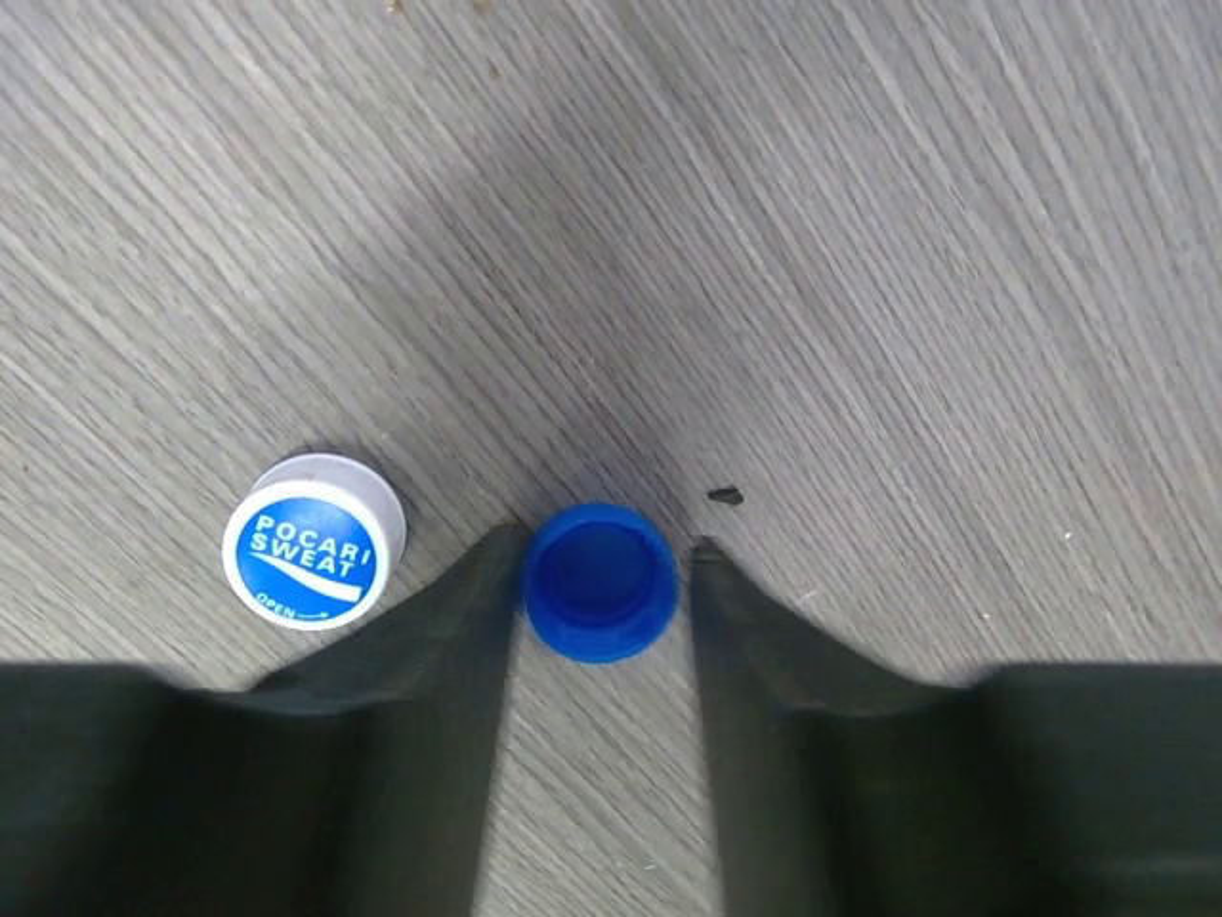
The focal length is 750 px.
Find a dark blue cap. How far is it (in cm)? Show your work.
Pixel: (602, 579)
Opposite edges: (600, 503), (600, 663)
Size in the image = 663 − 503 = 160 px
Real size ≈ 3.1 cm
Depth = focal length × real size / size in the image = 750 × 3.1 / 160 = 14.5 cm
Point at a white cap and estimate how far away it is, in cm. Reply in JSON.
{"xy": [316, 539], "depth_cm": 13.1}
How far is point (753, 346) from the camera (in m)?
0.147
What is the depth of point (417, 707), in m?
0.070
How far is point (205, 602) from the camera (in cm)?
14.7
